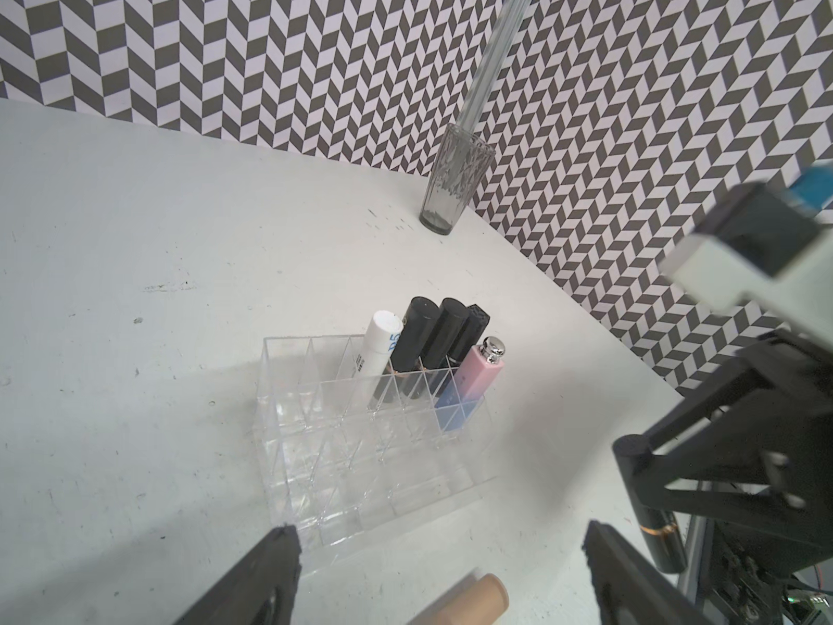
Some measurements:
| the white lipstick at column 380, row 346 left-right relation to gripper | left |
